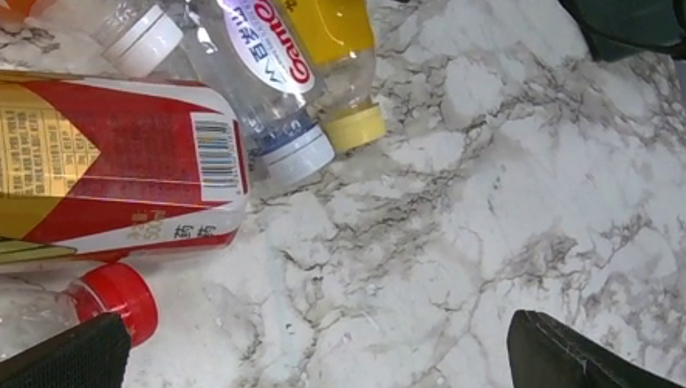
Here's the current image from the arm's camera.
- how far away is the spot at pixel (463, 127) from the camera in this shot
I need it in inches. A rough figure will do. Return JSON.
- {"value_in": 18}
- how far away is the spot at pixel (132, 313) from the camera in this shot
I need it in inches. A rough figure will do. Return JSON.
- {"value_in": 9}
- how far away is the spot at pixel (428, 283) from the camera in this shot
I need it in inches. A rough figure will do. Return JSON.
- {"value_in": 16}
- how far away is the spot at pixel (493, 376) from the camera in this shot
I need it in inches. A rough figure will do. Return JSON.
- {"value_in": 17}
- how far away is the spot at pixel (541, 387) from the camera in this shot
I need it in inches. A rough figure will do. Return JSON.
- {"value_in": 5}
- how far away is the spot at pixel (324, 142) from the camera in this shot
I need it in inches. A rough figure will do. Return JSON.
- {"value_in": 12}
